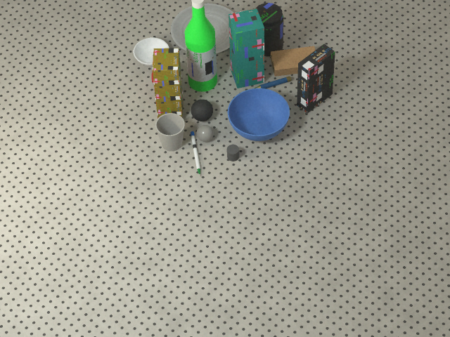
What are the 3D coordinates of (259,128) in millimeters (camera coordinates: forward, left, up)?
(3132, -86, 102)

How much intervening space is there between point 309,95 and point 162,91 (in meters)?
0.37

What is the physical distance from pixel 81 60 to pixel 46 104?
17.1 cm

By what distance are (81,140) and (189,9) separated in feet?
1.68

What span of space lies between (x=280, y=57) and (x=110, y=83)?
1.479ft

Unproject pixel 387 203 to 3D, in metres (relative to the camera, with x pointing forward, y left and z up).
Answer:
(2.987, -0.393, -0.084)

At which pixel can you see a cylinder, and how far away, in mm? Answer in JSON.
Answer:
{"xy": [233, 152], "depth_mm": 3054}

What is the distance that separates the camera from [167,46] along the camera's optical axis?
3.27 metres

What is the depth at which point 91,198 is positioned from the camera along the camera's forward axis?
301.9 cm

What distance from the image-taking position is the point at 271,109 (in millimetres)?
3151

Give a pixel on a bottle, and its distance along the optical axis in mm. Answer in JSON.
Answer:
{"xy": [200, 50], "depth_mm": 3087}

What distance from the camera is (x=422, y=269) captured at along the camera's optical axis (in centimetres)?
287.2

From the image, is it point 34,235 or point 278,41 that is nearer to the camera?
point 34,235

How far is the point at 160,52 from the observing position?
9.958ft

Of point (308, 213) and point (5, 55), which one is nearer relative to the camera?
point (308, 213)

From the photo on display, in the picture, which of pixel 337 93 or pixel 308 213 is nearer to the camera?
pixel 308 213

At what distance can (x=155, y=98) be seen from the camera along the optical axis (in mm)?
3085

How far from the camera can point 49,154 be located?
310.3 cm

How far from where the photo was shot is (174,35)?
3.32 m
